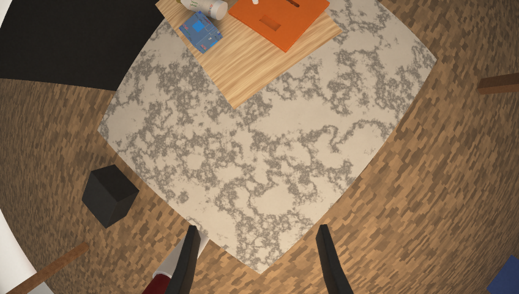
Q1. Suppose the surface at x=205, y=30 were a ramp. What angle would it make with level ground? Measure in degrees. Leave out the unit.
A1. 0

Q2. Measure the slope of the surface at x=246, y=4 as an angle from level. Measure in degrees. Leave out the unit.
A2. 0

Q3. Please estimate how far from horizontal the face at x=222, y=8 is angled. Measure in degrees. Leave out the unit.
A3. 89

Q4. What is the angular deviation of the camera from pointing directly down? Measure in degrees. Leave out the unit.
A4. 9

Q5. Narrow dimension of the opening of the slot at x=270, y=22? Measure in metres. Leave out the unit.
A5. 0.019

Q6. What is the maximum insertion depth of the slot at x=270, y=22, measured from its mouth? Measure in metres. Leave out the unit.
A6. 0.004

